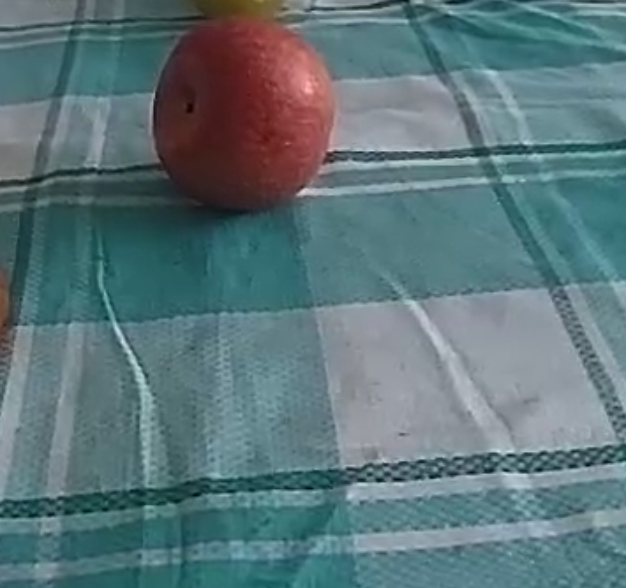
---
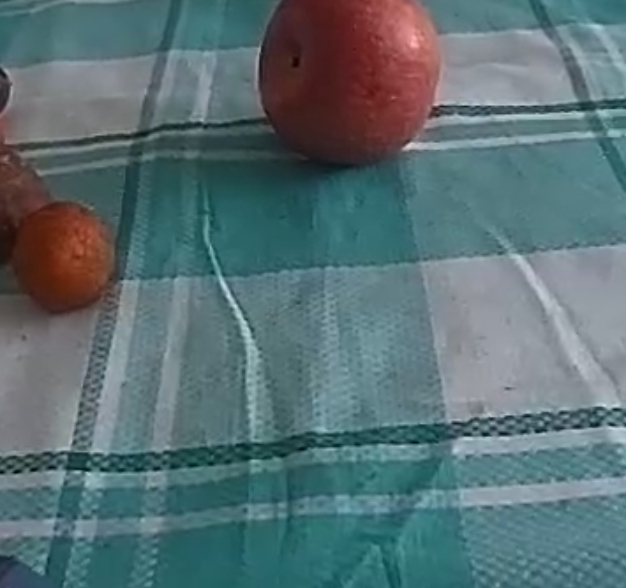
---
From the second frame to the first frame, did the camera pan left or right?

Right

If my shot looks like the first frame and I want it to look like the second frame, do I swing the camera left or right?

Left

